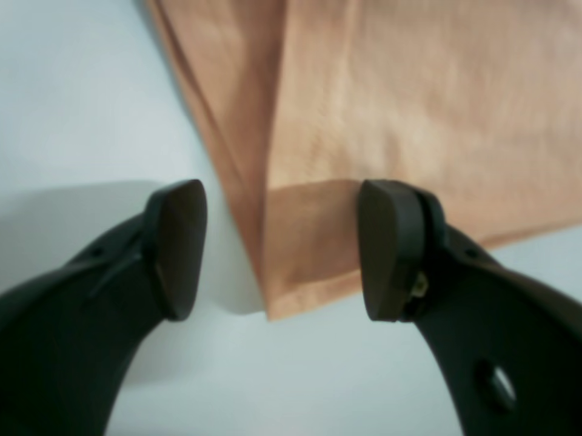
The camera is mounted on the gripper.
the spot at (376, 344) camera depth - 15.1 cm
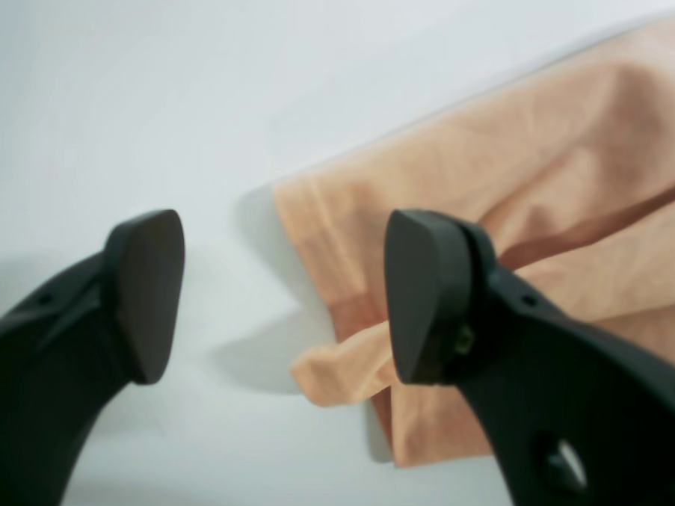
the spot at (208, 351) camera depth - 21.0 cm
